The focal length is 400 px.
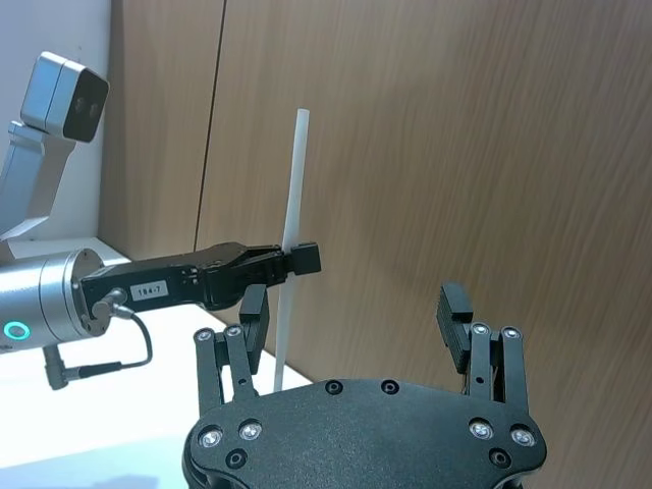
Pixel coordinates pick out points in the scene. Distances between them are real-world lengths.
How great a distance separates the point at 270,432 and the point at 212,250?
19.2 cm

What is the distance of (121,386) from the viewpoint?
17.77 inches

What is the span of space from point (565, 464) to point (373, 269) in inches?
9.96

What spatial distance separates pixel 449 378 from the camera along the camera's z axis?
0.408 m

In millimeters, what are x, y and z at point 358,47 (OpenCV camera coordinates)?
(33, -217, 438)

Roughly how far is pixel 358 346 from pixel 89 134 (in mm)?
352

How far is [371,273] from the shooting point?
18.21 inches

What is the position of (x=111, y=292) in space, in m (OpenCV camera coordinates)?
(-0.129, 0.029, 0.237)

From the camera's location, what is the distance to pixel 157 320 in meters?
0.607

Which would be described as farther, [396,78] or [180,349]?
[180,349]

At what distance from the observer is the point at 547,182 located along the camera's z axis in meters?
0.345

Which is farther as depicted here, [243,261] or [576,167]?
[576,167]

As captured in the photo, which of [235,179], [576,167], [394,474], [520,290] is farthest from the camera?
[235,179]

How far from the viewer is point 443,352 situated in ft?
1.348

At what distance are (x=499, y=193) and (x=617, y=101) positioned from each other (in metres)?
0.111

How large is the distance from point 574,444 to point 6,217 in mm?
457

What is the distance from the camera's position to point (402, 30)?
0.406m

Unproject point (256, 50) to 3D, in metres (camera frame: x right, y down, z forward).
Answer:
(-0.096, -0.259, 0.531)

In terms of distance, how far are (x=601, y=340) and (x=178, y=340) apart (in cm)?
50.0

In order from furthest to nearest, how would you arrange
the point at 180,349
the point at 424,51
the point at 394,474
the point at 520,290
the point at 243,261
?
the point at 180,349, the point at 424,51, the point at 520,290, the point at 243,261, the point at 394,474

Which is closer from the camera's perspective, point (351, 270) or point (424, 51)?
point (424, 51)

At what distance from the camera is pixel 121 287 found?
0.241m

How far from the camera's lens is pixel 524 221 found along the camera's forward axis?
0.359m
